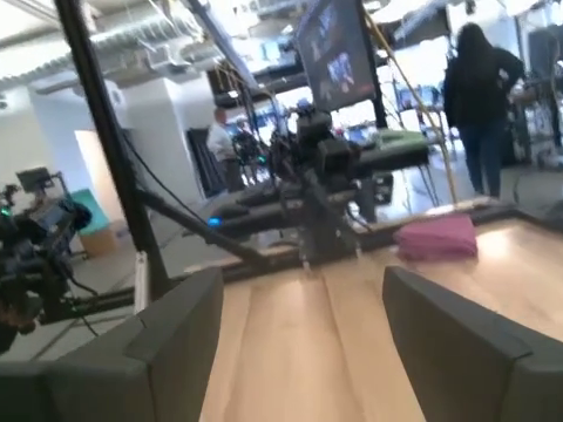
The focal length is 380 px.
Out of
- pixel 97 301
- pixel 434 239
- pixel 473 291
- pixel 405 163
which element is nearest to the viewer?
pixel 473 291

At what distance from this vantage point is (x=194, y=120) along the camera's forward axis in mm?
5425

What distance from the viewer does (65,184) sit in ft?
15.84

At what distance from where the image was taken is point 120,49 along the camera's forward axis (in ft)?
15.49

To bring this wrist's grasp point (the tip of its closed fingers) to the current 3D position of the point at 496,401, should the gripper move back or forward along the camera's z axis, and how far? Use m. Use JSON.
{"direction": "back", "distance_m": 0.047}

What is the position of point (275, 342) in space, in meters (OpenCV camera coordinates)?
(-0.009, 0.181, 0.519)

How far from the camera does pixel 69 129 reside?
499.8cm

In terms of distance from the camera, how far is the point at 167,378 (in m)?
0.06

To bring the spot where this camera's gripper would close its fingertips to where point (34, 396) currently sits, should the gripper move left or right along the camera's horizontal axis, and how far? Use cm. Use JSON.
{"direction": "left", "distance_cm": 3.1}

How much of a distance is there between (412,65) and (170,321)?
226.50 inches

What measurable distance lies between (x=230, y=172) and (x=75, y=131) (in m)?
2.19

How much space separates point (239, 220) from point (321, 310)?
54.5 cm

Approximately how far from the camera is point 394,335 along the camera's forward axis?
0.10m

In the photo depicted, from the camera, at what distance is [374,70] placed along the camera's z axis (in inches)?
40.23

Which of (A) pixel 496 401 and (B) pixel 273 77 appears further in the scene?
(B) pixel 273 77

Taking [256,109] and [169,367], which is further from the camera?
[256,109]

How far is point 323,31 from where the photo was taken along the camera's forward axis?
48.63 inches

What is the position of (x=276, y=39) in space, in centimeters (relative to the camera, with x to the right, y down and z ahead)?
(-7.6, -240.0, 530.1)

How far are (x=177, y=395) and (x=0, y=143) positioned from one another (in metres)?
5.66

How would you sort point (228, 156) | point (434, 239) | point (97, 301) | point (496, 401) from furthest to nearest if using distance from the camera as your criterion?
point (228, 156)
point (97, 301)
point (434, 239)
point (496, 401)

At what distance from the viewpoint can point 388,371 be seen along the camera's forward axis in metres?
0.41

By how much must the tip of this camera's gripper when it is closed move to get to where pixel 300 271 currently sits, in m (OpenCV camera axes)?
(0.030, 0.102, 0.651)

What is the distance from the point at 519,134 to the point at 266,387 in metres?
5.13

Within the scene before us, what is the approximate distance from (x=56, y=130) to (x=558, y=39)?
5899mm

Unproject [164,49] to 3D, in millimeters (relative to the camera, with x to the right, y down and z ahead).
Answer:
(-1615, -2229, 5203)

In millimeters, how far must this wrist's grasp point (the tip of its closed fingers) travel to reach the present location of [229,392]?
387

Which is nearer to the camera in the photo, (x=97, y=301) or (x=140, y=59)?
(x=97, y=301)
